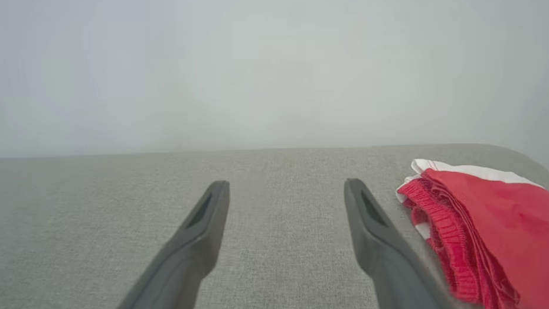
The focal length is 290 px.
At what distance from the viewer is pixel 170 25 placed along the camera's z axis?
520 millimetres

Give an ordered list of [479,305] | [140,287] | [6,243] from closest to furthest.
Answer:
[140,287] → [479,305] → [6,243]

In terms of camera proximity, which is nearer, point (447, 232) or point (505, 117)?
point (447, 232)

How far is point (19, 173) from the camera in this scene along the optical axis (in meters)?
0.41

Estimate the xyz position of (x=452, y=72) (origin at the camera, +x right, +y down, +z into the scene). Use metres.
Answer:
(0.324, -0.150, 0.508)

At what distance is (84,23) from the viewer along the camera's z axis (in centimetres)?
53.0

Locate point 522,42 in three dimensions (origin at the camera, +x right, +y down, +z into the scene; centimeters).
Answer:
(43.3, -19.8, 47.4)

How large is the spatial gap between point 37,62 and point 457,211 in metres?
0.72

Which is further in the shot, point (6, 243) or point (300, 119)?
point (300, 119)

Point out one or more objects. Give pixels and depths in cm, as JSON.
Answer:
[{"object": "folded garment", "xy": [525, 241], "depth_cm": 20.2}]

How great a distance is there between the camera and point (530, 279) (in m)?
0.18

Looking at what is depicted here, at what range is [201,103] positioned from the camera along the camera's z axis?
57.7cm

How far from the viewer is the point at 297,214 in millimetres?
292

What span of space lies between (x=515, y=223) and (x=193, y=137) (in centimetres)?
54.4

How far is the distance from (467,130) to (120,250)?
24.26 inches

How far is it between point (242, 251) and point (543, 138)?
66.2cm

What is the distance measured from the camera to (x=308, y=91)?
0.55 meters

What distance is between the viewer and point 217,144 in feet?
2.00
